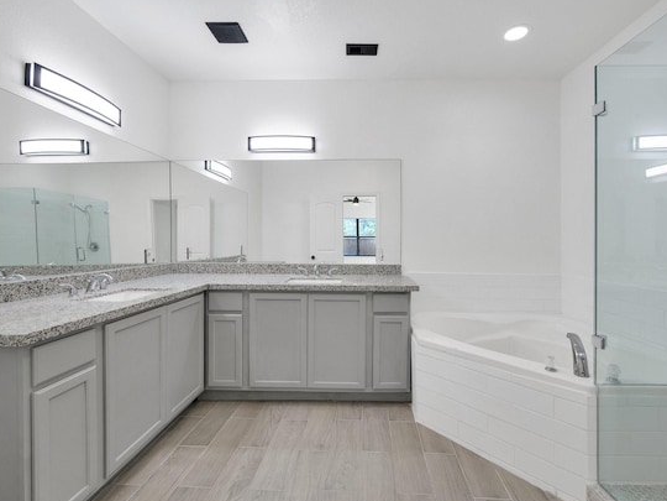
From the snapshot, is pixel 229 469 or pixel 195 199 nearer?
pixel 229 469

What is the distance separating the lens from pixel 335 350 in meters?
2.82

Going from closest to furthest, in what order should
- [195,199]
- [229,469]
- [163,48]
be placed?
[229,469]
[163,48]
[195,199]

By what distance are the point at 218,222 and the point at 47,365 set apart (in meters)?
2.13

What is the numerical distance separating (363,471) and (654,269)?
64.0 inches

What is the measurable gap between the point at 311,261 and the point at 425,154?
135 centimetres

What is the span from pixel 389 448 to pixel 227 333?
1386 millimetres

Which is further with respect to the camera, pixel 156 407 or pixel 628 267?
pixel 156 407

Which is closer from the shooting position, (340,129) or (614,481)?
(614,481)

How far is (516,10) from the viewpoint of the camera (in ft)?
7.59

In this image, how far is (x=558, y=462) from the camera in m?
1.81

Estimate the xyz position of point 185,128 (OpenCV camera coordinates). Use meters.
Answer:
(-1.30, -1.08, 3.50)

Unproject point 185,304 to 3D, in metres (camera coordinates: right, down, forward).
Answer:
(-0.97, 0.36, 2.60)

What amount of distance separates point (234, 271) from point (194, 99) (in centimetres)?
155

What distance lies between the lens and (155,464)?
210 centimetres

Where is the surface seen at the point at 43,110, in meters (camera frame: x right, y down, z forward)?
(-1.56, -0.75, 2.16)

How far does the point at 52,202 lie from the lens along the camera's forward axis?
2213 mm

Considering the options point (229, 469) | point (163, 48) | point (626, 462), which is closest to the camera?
point (626, 462)

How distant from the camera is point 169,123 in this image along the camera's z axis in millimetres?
3504

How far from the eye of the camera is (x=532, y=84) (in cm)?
326

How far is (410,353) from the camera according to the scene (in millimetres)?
2783

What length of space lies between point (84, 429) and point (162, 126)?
256 centimetres

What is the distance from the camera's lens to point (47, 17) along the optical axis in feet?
7.22
